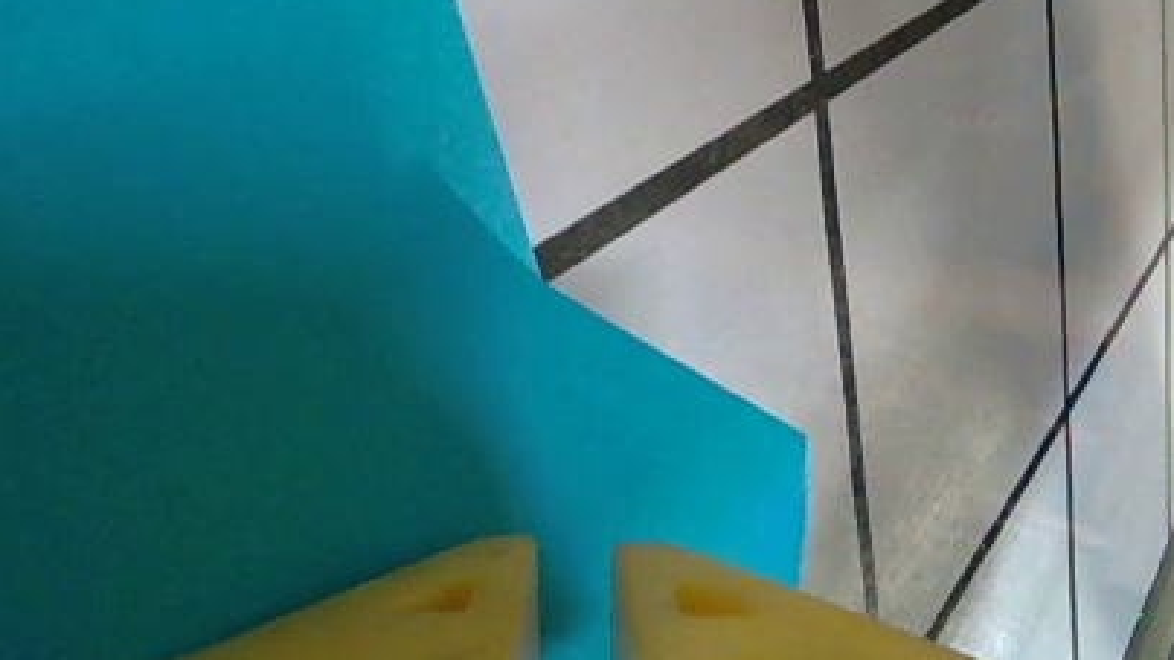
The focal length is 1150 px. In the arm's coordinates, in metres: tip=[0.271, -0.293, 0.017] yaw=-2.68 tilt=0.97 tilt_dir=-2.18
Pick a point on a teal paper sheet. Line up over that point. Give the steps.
Teal paper sheet: at (85, 300)
Spot straight below the gripper: (537, 587)
Gap right in the picture ~ -0.035 m
Gap up in the picture ~ 0.028 m
Picture right, in the arm's axes = (cos(yaw), sin(yaw)) = (cos(-2.68), sin(-2.68)) = (-0.895, -0.445)
Picture up, in the arm's axes = (-sin(yaw), cos(yaw)) = (0.445, -0.895)
Move = gap right * picture right + gap up * picture up = -0.035 * (-0.895, -0.445) + 0.028 * (0.445, -0.895) = (0.044, -0.009) m
New position = tip + move = (0.271, -0.293) + (0.044, -0.009) = (0.315, -0.302) m
Distance to move = sqrt(0.044**2 + (-0.009)**2) = 0.045 m
Already lined up (within 0.02 m)? 0.045 >= 0.02, so no
